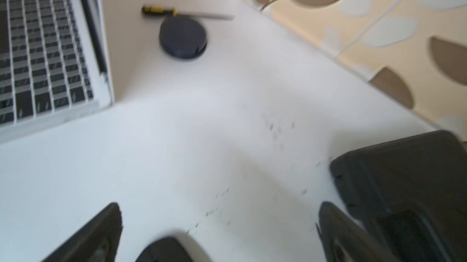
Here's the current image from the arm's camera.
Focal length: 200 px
> What is the two-direction offset between the gripper axis and the black mouse near column 171, row 261? Give it in meters.
left by 0.04 m, down by 0.14 m
> With 0.026 m more along my pointing direction, would I still be short of the black mouse near column 171, row 261? Answer yes or no.
yes
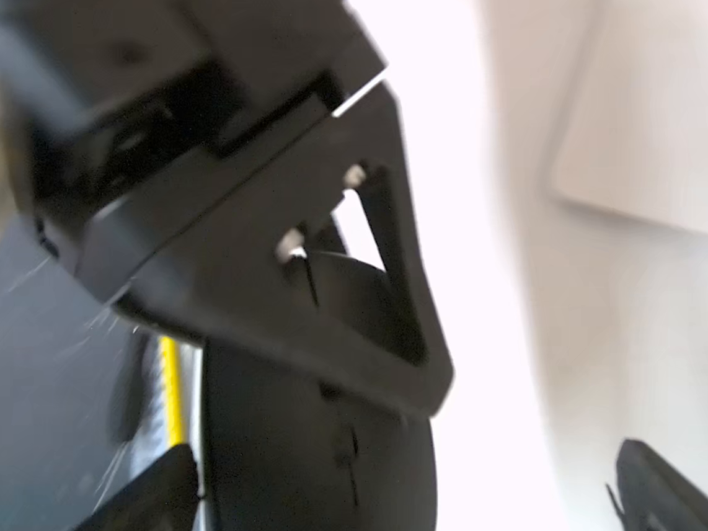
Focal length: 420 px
> What is the two-direction offset between the gripper axis and the mouse near column 310, row 482? Give it in meters.
left by 0.02 m, down by 0.00 m
